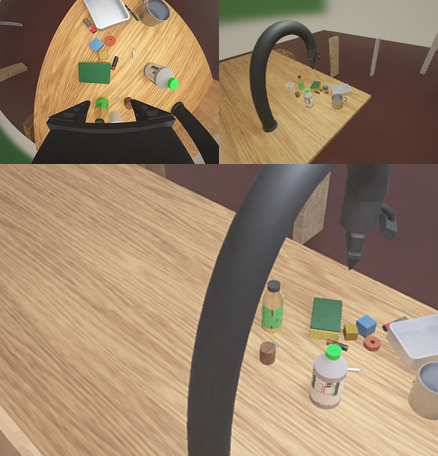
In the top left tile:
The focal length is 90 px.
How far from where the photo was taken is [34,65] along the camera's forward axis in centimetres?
114.0

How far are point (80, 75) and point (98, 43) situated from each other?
124 millimetres

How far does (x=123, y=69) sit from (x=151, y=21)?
202mm

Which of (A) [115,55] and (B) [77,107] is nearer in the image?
(B) [77,107]

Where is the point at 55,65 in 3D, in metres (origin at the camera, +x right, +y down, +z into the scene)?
(-0.222, -0.070, 0.321)

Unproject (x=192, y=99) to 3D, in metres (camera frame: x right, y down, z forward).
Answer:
(0.522, 0.111, 0.383)

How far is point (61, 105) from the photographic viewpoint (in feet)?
1.28

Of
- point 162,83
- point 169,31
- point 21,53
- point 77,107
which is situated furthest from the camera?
point 21,53

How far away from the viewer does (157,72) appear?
0.23 m

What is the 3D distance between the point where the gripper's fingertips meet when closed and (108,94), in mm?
272

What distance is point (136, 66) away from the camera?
12.72 inches

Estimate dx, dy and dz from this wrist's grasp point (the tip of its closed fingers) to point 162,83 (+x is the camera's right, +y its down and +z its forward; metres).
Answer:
(0.144, -0.018, 0.119)

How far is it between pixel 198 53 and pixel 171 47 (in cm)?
21.2

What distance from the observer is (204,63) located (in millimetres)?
303

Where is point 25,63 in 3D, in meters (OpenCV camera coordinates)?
(-1.553, -0.340, 1.121)

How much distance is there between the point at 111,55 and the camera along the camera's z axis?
311 mm

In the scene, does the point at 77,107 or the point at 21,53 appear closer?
the point at 77,107

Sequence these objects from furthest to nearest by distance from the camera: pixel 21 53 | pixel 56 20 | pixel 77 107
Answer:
pixel 21 53, pixel 56 20, pixel 77 107

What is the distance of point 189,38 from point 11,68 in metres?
2.08

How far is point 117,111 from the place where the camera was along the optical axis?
39.2 cm

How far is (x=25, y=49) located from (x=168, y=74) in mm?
1963

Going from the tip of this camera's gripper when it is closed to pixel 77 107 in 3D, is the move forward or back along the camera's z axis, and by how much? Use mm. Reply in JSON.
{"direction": "back", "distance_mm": 22}

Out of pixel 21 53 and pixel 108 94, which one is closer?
pixel 108 94

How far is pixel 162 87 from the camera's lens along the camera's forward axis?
229mm

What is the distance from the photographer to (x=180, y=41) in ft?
0.92

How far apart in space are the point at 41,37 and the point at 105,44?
4.475ft

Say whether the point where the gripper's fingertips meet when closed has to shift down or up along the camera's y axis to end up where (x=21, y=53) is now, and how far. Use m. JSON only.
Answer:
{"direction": "up", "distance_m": 0.556}
